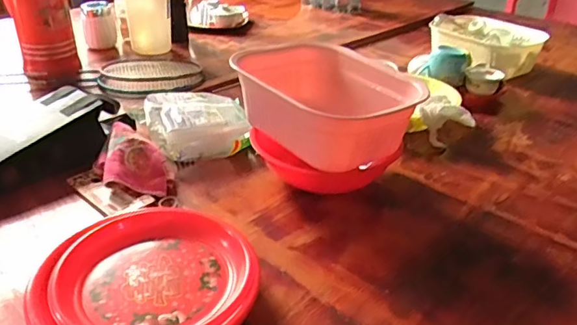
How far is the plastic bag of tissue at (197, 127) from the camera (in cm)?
98.1
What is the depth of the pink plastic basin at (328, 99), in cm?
86.5
